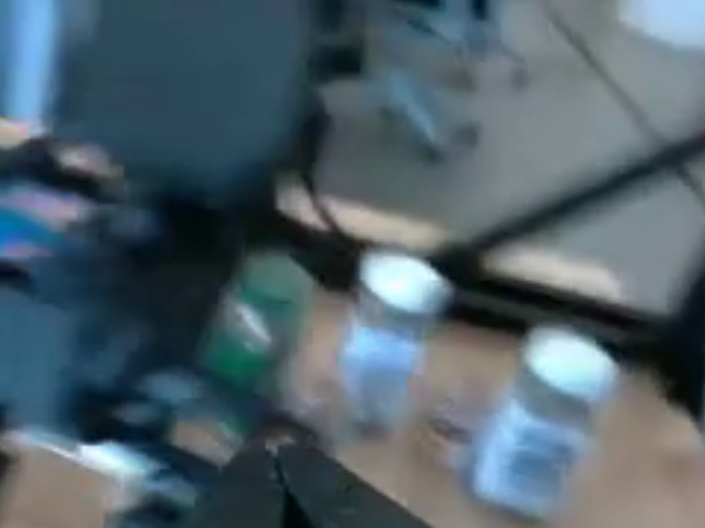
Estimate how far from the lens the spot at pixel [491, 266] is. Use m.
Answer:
0.83 m.
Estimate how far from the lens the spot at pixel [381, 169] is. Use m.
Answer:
3.08 m.
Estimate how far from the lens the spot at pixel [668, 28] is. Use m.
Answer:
4.53 m.
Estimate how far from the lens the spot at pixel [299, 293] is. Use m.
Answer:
0.52 m.
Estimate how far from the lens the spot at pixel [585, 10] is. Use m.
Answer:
4.78 m.
